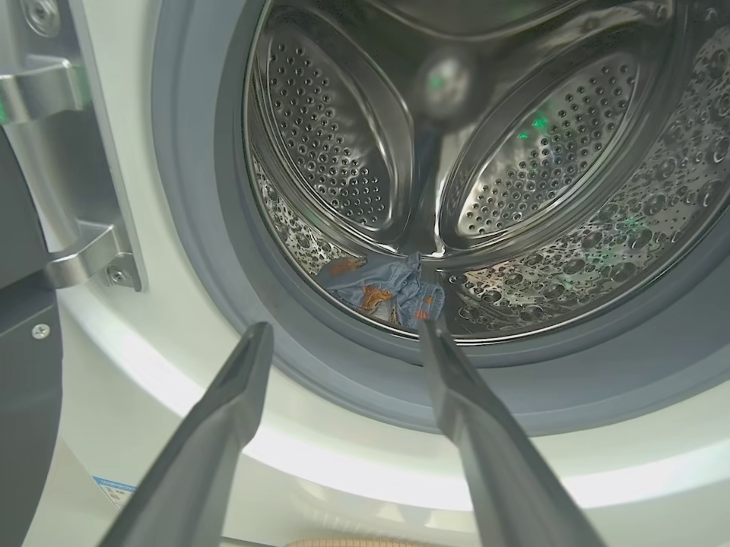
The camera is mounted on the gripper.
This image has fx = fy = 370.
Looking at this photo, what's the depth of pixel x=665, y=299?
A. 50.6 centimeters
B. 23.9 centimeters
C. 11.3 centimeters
B

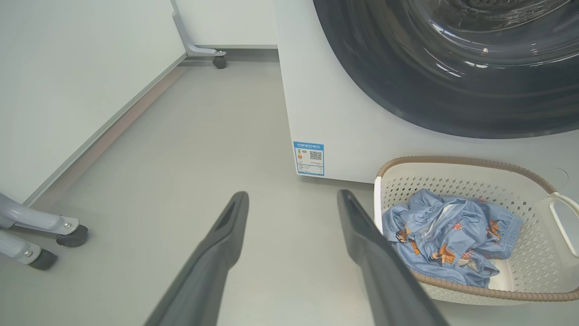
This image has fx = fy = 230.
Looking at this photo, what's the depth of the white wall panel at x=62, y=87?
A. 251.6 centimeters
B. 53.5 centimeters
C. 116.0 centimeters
B

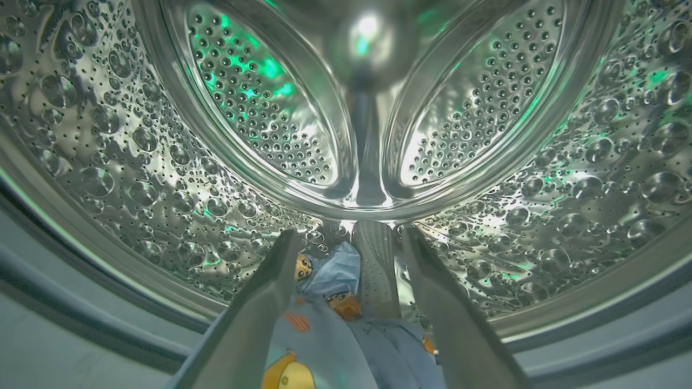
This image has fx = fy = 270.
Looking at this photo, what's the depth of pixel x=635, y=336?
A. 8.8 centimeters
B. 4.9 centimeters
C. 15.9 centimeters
C

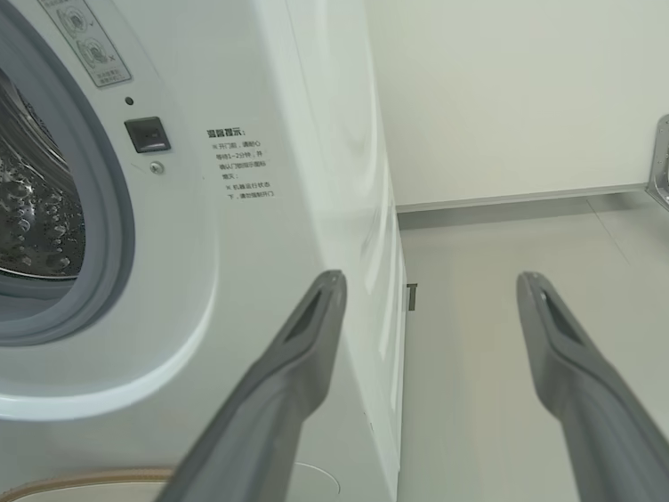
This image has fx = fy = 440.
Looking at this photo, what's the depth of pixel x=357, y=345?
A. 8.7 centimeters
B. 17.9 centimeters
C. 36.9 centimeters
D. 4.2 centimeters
C

